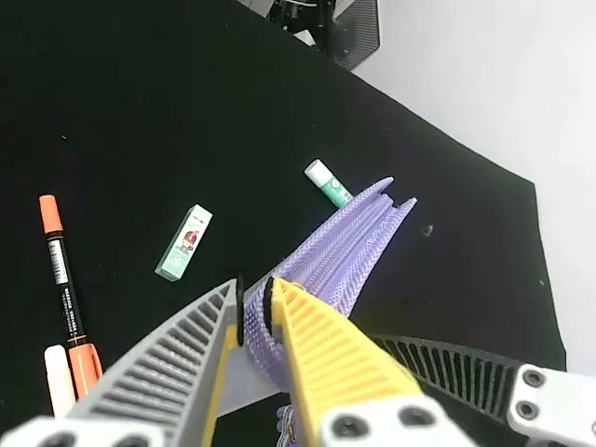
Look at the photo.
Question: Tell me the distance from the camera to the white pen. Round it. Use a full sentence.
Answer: The camera sees the white pen at a depth of 10 in.

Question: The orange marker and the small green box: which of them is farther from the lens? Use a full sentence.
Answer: Comparing the orange marker with the small green box, the object at greater depth is the small green box.

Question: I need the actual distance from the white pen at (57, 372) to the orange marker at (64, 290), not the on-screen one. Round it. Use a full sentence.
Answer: Measured in 3D, the distance from the white pen to the orange marker is 2 in.

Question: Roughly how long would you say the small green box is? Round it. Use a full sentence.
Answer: Physically, the small green box is about 3 in in length.

